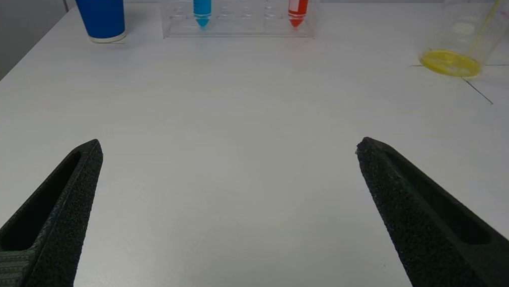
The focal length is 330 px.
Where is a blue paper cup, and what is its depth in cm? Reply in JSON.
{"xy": [100, 23], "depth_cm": 49.0}
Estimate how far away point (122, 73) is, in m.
0.44
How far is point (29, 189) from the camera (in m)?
0.28
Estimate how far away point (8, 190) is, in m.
0.28
